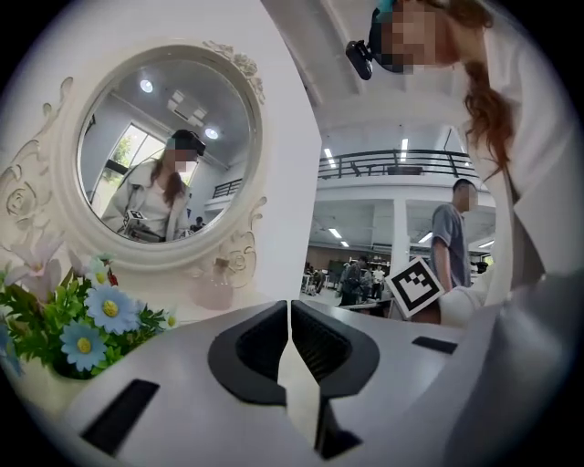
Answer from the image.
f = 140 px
What's the spatial distance between point x=394, y=238 and the mezzanine railing at x=401, y=158 in cm? Format: JSON
=> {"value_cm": 192.2}
Let me know the depth of the mezzanine railing at x=401, y=158. Report lengths in cm. Format: JSON
=> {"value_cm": 231.3}
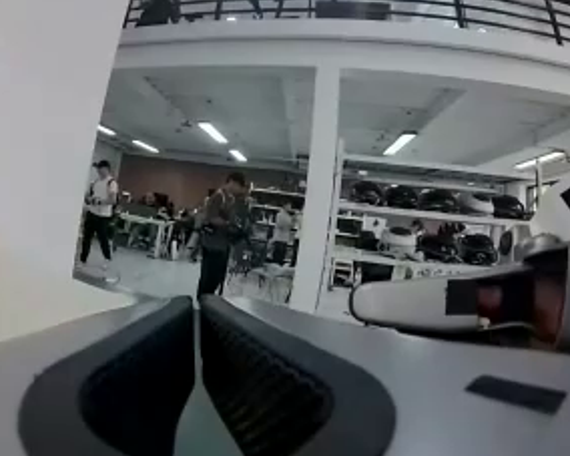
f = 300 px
What's the spatial distance between point x=382, y=165 and point x=179, y=151 in cm? Format: JSON
=> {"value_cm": 305.6}
Let me know the depth of point x=257, y=81. Report lengths in cm. Format: JSON
=> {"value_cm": 303.1}
